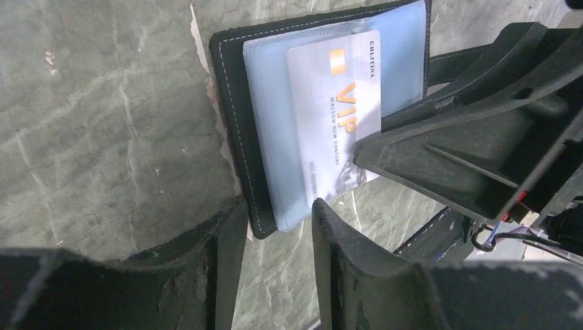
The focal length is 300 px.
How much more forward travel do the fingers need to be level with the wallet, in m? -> Looks like 0.024 m.
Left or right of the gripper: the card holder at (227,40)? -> The card holder? left.
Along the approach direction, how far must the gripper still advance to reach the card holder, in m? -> 0.033 m more.
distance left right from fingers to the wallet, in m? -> Looks like 0.010 m to the left.
